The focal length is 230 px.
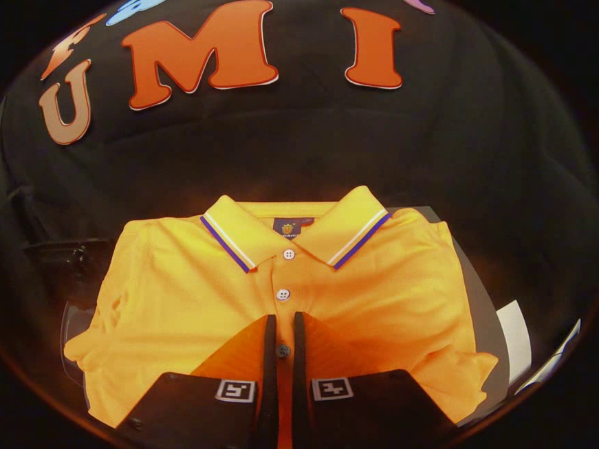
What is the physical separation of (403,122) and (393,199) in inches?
12.61

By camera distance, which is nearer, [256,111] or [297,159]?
[256,111]

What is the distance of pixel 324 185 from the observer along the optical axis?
68.2cm

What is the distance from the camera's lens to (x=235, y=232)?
0.23 m

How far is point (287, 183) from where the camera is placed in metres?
0.66

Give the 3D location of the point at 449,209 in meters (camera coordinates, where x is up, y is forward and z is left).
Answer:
(0.081, 0.812, -0.644)

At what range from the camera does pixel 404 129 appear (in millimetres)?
559

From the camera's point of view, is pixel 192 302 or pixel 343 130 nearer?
pixel 192 302

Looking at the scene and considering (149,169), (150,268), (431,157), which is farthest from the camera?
(431,157)

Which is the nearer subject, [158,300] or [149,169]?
[158,300]

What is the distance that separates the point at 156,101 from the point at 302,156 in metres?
0.44

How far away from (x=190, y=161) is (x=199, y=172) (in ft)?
0.15

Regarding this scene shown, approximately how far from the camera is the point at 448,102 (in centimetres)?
48.2

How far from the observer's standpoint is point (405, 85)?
0.46m

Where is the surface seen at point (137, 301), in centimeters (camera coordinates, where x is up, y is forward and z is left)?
(-8.8, 17.1, 16.2)

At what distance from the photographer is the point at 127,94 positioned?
13.71 inches

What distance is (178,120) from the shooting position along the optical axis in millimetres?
457

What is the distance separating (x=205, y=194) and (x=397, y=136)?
613 mm

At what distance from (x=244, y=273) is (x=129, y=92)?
0.60 metres

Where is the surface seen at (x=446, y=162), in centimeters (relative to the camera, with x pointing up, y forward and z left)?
(25.3, 64.2, -51.9)

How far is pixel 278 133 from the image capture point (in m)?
0.54

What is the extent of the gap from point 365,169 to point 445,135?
1.071 ft

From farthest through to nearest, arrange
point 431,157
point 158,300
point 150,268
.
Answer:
point 431,157
point 150,268
point 158,300
